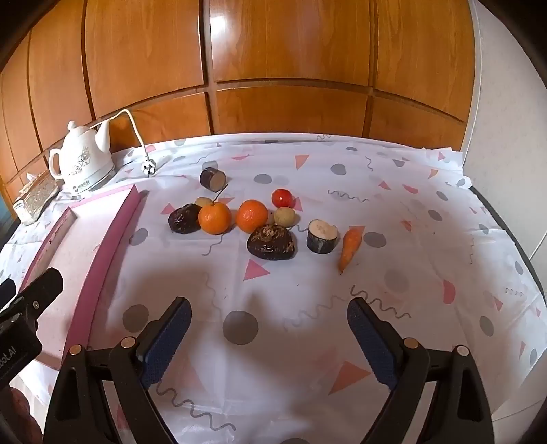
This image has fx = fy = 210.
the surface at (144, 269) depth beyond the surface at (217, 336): 4.7cm
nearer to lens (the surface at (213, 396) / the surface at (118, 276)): the surface at (213, 396)
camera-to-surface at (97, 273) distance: 17.4cm
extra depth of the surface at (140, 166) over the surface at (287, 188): 10.5cm
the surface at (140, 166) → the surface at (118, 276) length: 35.3cm
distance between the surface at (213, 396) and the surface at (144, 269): 15.3cm
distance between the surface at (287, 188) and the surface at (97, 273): 29.1cm
